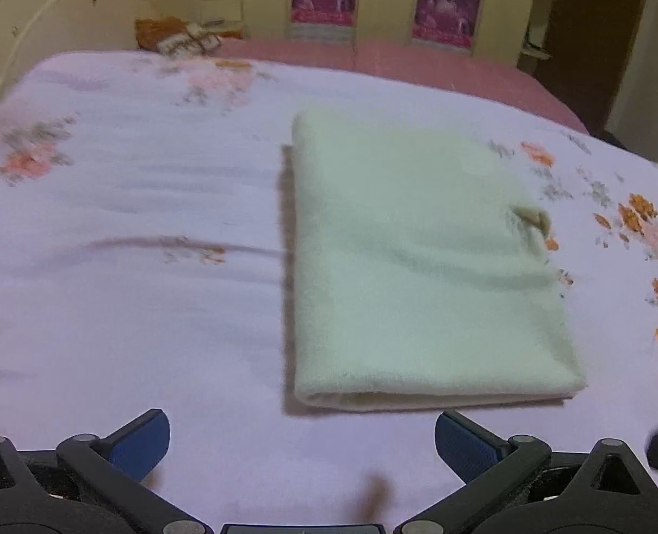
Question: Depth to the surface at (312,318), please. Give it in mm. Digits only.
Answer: 217

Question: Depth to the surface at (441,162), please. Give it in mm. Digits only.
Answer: 329

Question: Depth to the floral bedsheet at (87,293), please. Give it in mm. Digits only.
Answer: 242

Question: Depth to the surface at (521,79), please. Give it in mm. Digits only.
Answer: 1784

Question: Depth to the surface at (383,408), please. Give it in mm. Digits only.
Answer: 206

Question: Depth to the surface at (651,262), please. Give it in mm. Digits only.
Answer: 346

